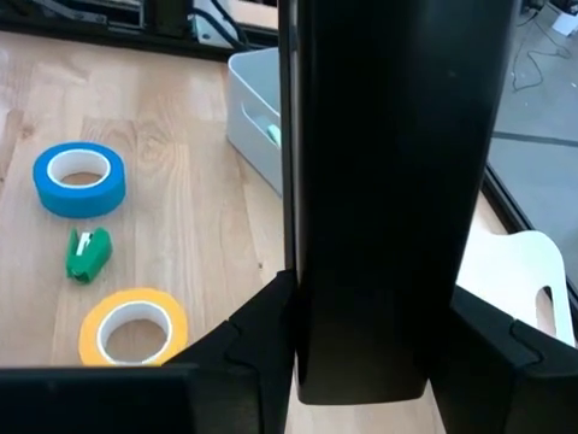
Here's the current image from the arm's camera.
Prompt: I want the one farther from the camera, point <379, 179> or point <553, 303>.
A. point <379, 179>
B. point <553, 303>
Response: B

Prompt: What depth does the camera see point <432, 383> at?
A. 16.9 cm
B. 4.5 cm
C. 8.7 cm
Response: C

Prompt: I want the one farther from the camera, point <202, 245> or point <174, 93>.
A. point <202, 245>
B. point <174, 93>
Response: B

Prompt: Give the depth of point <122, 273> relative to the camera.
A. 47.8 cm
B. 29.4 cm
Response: B

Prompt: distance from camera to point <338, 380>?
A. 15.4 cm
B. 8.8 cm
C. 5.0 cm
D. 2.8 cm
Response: B

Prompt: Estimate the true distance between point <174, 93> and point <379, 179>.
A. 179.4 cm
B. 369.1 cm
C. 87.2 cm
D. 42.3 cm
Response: D

